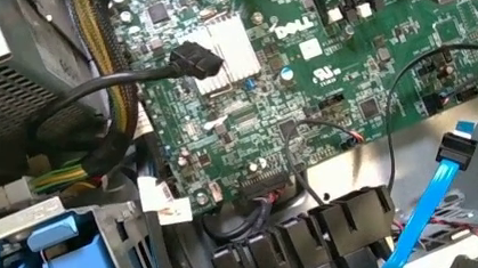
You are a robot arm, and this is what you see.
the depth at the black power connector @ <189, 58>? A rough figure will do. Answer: 24 cm
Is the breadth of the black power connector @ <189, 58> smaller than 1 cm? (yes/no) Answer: no
